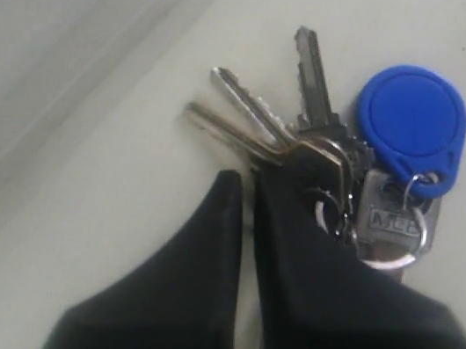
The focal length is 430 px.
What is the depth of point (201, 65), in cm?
13.5
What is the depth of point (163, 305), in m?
0.062
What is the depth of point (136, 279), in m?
0.072
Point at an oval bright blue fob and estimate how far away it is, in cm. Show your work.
Pixel: (412, 124)
Opposite edges: (378, 73), (456, 173)
Size in the image = √((456 − 378)² + (173 − 73)²) = 127 px
Real size ≈ 3.4 cm
Distance from the camera = focal length × real size / size in the image = 430 × 3.4 / 127 = 11.5 cm
